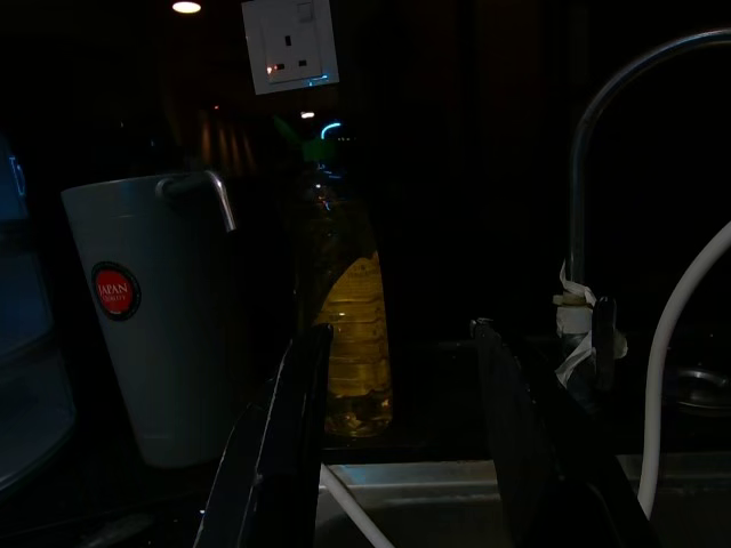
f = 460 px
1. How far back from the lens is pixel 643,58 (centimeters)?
Looks like 32.3 cm.
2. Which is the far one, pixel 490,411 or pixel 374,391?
It's pixel 374,391.
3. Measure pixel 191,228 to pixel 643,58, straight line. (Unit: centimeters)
It comes to 35.3 cm.
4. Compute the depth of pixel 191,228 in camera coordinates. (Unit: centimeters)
Roughly 35.2 cm.
